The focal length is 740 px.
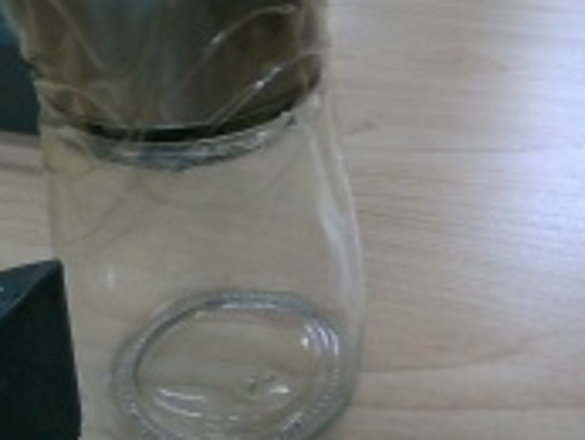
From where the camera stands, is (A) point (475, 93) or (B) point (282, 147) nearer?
(B) point (282, 147)

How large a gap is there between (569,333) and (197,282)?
0.10 metres

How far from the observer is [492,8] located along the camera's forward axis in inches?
14.41

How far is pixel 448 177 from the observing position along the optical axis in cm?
24.7

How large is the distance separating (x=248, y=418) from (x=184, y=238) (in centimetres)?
4.4

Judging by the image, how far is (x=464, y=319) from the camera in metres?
0.19

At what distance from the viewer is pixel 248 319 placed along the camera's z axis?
14.0cm

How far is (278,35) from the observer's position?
0.12 metres

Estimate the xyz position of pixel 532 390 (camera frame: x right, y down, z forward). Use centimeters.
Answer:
(5.8, 4.1, 17.2)

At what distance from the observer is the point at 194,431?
15.3 cm

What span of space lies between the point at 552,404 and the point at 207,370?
8.3cm

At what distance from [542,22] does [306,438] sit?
265 millimetres

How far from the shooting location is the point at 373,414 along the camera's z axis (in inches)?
6.70

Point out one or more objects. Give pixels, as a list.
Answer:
- glass jar (194,170)

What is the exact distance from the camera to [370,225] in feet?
0.75

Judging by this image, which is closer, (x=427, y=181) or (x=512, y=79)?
(x=427, y=181)

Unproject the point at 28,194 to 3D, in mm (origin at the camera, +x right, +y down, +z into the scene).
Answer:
(-86, -8, 254)

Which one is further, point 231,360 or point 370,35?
point 370,35
